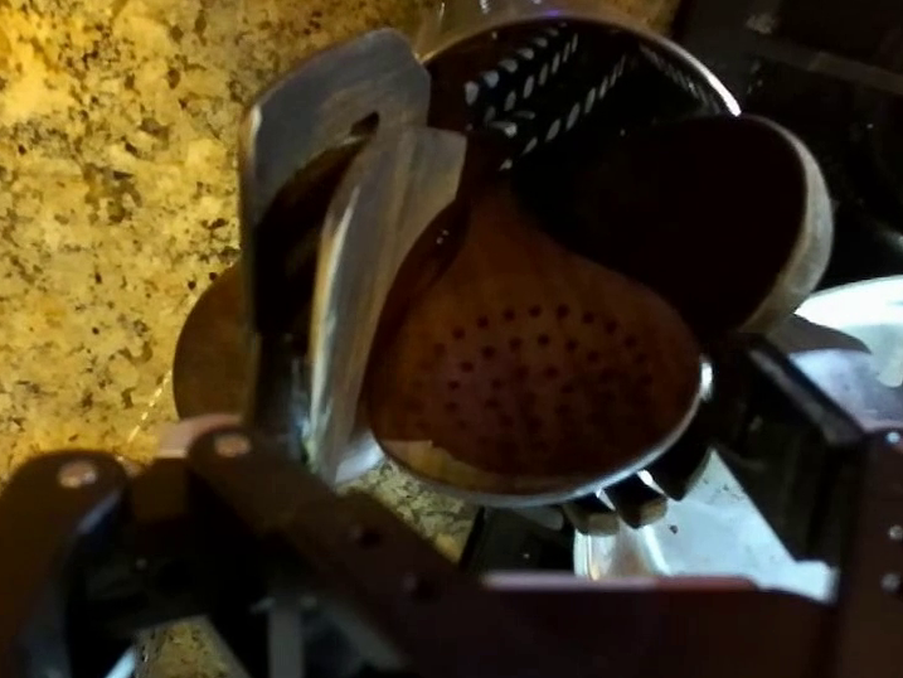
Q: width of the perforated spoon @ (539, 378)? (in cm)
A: Roughly 7.3 cm.
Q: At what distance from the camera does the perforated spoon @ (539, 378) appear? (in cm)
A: Roughly 23.3 cm.
